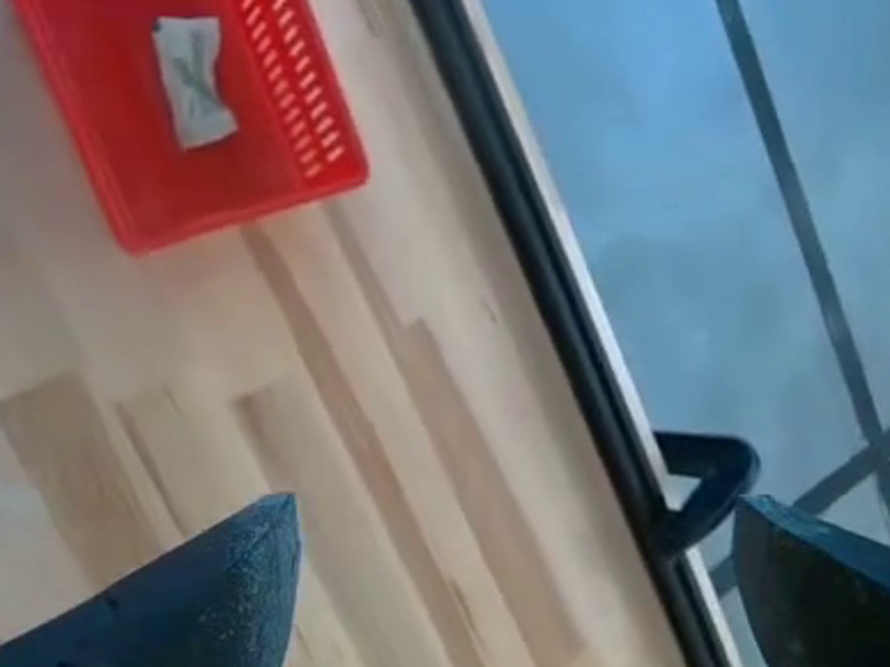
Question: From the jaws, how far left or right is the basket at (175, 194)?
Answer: Left: 141 millimeters

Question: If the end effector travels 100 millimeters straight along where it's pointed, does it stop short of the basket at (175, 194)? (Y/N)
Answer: Y

